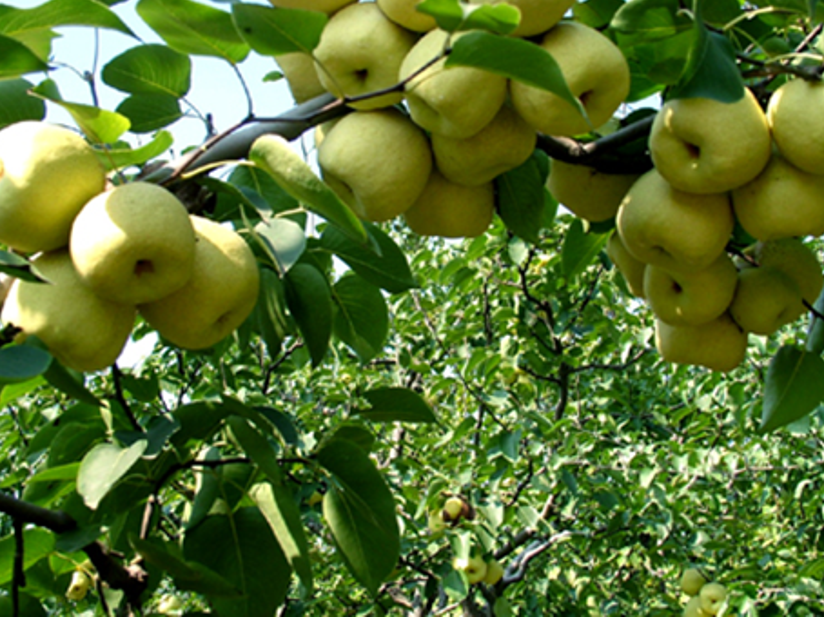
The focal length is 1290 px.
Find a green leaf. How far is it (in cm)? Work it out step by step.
Position in the image: (360, 514)
Edge pixels: (340, 440), (376, 590)
Size in the image = √((376 − 340)² + (590 − 440)²) = 154 px
Actual size ≈ 10.6 cm
Distance = focal length × actual size / size in the image = 1290 × 10.6 / 154 = 88.8 cm
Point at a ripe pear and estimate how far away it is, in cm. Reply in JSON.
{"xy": [33, 186], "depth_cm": 68.2}
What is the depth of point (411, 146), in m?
0.779
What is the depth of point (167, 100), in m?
0.830
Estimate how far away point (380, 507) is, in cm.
87.7
